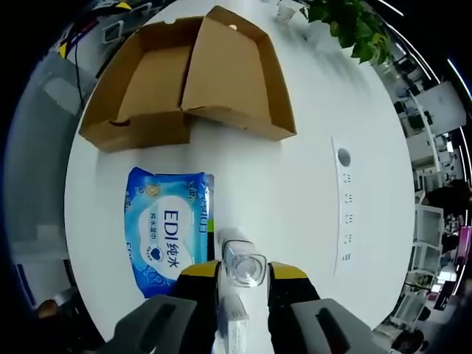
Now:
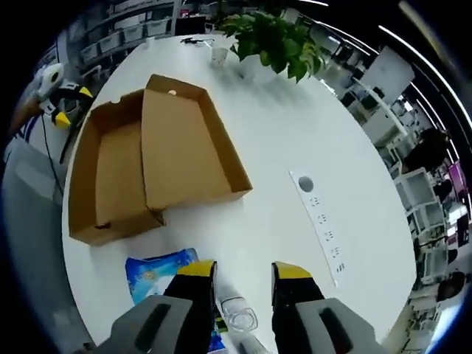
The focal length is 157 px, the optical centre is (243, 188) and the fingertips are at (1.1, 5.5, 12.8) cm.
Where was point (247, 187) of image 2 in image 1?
[290, 128]
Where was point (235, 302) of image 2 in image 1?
[243, 244]
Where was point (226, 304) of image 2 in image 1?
[231, 244]
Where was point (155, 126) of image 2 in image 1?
[210, 46]
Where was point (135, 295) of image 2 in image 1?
[129, 213]
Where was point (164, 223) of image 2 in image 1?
[188, 138]
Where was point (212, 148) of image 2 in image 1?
[263, 85]
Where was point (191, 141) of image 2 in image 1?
[243, 71]
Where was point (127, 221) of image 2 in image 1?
[150, 121]
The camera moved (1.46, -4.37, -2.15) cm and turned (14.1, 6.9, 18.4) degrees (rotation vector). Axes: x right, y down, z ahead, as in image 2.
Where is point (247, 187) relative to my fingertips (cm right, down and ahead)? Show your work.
Match in image 1: (290, 128)
Lens distortion: too large to triangulate
Depth ≈ 25.6 cm
Right of the camera = (x - centre x) · depth / focal length = (247 - 243) · 25.6 / 157 = 0.7 cm
Down from the camera = (y - centre y) · depth / focal length = (187 - 188) · 25.6 / 157 = -0.2 cm
From the fingertips = (right, down, depth) - fingertips = (0.7, -0.2, 25.6) - (1.1, 5.5, 12.8) = (-0.4, -5.7, 12.8) cm
If I closed now, would that point be between the fingertips? no
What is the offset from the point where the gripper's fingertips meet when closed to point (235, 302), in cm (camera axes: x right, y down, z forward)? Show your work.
Match in image 1: (243, 244)
Lens distortion: too large to triangulate
Depth ≈ 13.8 cm
Right of the camera ≈ -0.8 cm
Down from the camera ≈ 12.3 cm
From the fingertips = (right, down, depth) - fingertips = (-0.8, 12.3, 13.8) - (1.1, 5.5, 12.8) = (-1.9, 6.8, 1.0) cm
If I closed now, would that point be between the fingertips? no
